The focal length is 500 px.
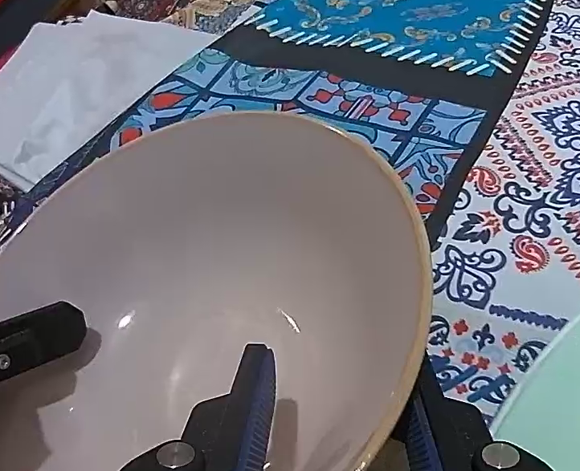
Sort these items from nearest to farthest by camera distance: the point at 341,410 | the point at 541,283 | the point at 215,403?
the point at 215,403 < the point at 341,410 < the point at 541,283

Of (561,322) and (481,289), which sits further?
(481,289)

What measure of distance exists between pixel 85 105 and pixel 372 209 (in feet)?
1.794

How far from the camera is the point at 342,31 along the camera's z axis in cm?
29.0

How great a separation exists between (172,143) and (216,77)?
0.127 metres

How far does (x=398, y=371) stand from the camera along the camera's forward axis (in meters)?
0.099

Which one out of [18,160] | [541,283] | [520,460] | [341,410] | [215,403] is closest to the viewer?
[520,460]

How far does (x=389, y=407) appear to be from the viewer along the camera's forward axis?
0.087 metres

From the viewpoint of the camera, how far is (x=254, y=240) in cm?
17.0

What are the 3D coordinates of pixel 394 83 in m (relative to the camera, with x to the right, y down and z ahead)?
(0.053, -0.079, 0.246)

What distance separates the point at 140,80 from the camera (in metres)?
0.546

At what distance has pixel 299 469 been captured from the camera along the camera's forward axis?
0.125 m

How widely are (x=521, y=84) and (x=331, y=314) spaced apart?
0.163 m

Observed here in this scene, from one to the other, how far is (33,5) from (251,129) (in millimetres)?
920

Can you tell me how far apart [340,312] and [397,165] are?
0.294 ft

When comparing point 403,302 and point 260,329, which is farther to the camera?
point 260,329

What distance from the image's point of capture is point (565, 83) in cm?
21.5

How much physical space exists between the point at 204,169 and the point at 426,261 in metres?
0.098

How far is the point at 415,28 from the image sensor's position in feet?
0.902

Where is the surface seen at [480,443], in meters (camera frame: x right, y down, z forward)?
(0.033, 0.037, 0.078)

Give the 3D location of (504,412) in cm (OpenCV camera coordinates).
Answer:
(4.7, 3.9, 9.7)

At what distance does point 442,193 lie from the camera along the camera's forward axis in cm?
19.2

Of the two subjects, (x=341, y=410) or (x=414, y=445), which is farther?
(x=341, y=410)
